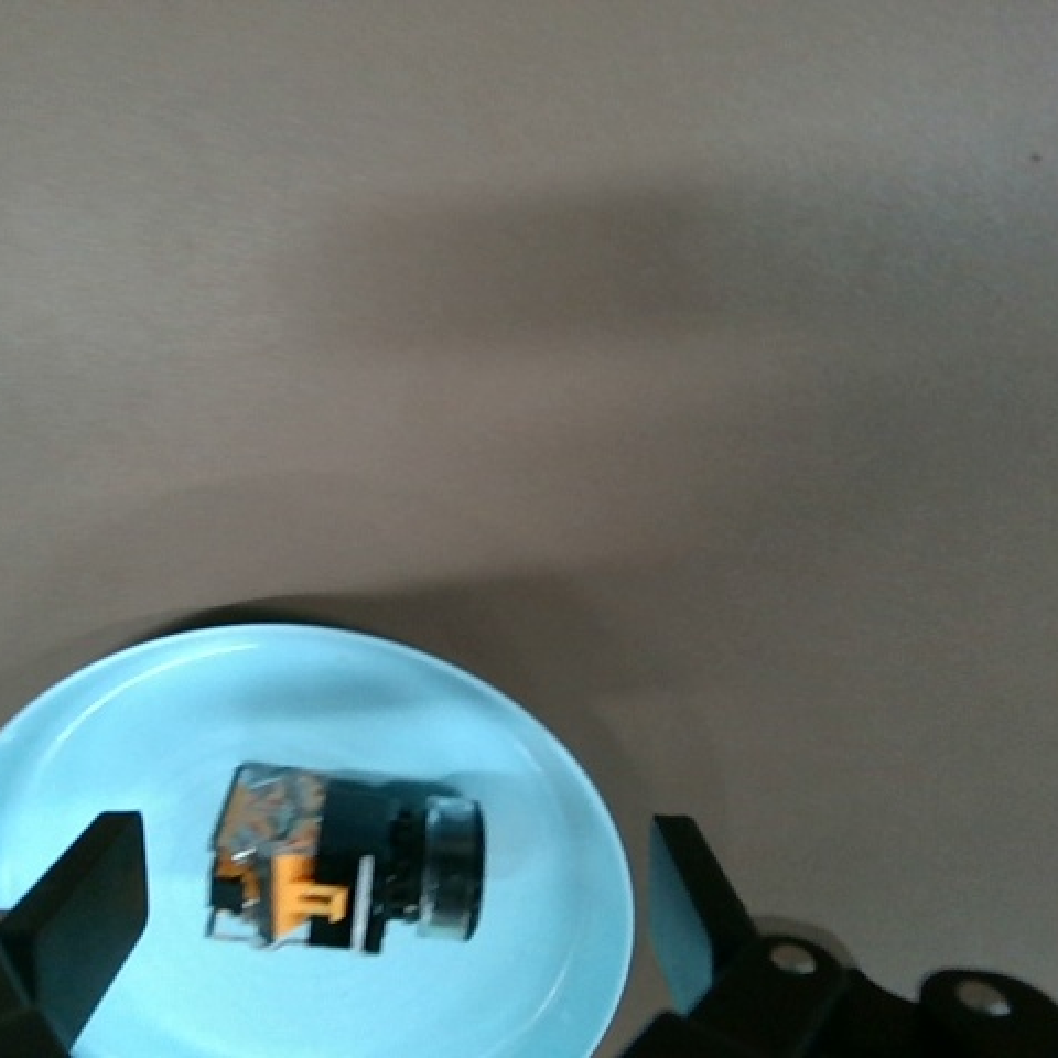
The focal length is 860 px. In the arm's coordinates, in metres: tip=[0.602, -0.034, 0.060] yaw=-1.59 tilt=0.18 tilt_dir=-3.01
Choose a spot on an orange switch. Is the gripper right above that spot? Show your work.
Orange switch: at (349, 862)
Spot straight below the gripper: (403, 718)
Gap right in the image ≈ -0.013 m
Gap up in the image ≈ -0.022 m
Image right, in the arm's axes = (cos(yaw), sin(yaw)) = (cos(-1.59), sin(-1.59)) = (-0.019, -1.000)
Image up, in the arm's axes = (-sin(yaw), cos(yaw)) = (1.000, -0.019)
Move = gap right * image right + gap up * image up = -0.013 * (-0.019, -1.000) + (-0.022) * (1.000, -0.019) = (-0.022, 0.013) m
Target = tip + move = (0.602, -0.034) + (-0.022, 0.013) = (0.580, -0.021) m
Length of the move = sqrt((-0.022)^2 + 0.013^2) = 0.026 m
Lined up (within 0.02 m)? 0.026 >= 0.02, so no
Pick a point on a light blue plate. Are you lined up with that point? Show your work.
Light blue plate: at (71, 781)
Spot straight below the gripper: (403, 718)
Gap right in the image ≈ -0.089 m
Gap up in the image ≈ -0.017 m
Image right, in the arm's axes = (cos(yaw), sin(yaw)) = (cos(-1.59), sin(-1.59)) = (-0.019, -1.000)
Image up, in the arm's axes = (-sin(yaw), cos(yaw)) = (1.000, -0.019)
Move = gap right * image right + gap up * image up = -0.089 * (-0.019, -1.000) + (-0.017) * (1.000, -0.019) = (-0.015, 0.089) m
Target = tip + move = (0.602, -0.034) + (-0.015, 0.089) = (0.587, 0.055) m
Length of the move = sqrt((-0.015)^2 + 0.089^2) = 0.090 m
Lined up (within 0.02 m)? 0.090 >= 0.02, so no
